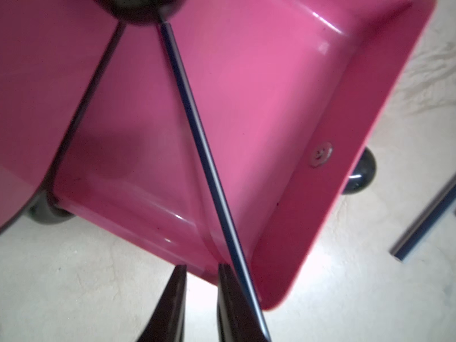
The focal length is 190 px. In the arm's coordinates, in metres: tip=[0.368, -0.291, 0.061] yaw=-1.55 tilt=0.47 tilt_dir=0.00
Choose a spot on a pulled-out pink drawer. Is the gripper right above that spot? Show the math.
Pulled-out pink drawer: pixel (293, 68)
Where the gripper would land: (206, 275)
Error right in the picture ≈ 0.058 m
Error up in the picture ≈ 0.111 m
Picture right, in the arm's axes = (cos(yaw), sin(yaw)) = (cos(-1.55), sin(-1.55)) = (0.021, -1.000)
Picture up, in the arm's axes = (-sin(yaw), cos(yaw)) = (1.000, 0.021)
Move = error right * picture right + error up * picture up = 0.058 * (0.021, -1.000) + 0.111 * (1.000, 0.021) = (0.112, -0.056) m
Target = tip + move = (0.368, -0.291) + (0.112, -0.056) = (0.480, -0.347) m
Distance to move = sqrt(0.112^2 + (-0.056)^2) = 0.125 m
Lined up (within 0.02 m)? 0.125 >= 0.02, so no
